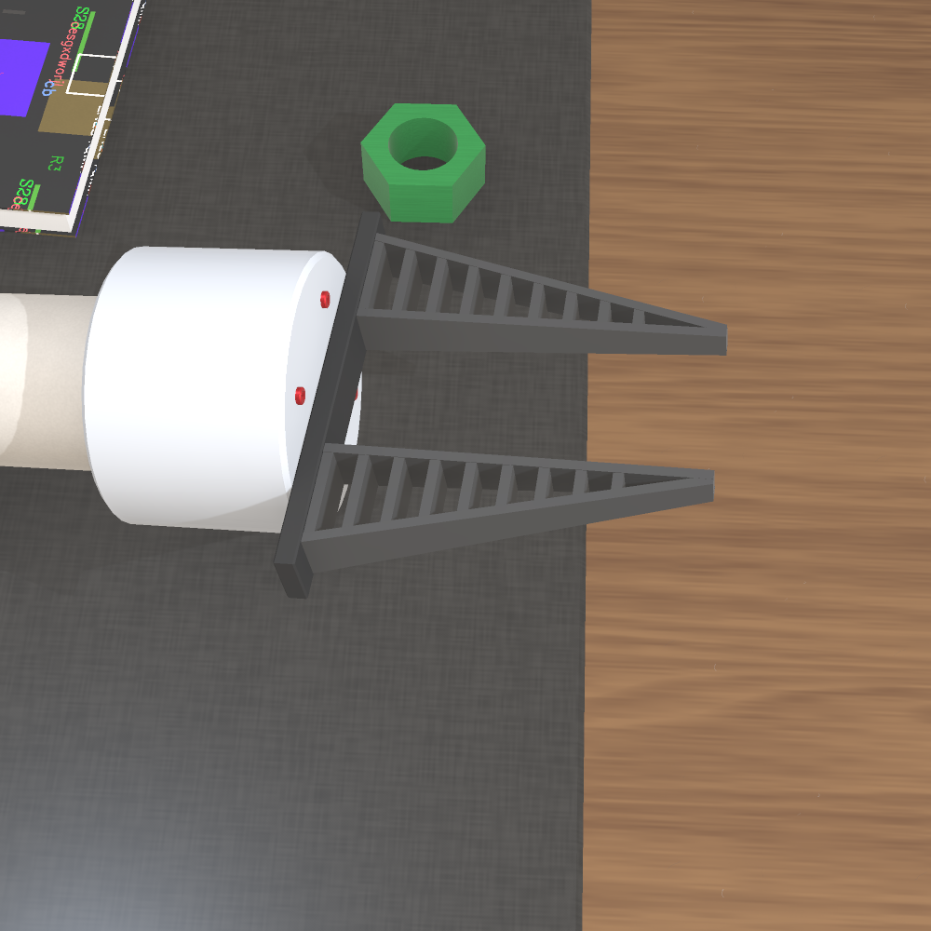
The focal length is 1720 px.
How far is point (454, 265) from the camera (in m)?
0.508
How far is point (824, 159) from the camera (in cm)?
150.2
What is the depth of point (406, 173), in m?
0.605
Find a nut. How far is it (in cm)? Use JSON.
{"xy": [417, 140], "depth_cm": 62.9}
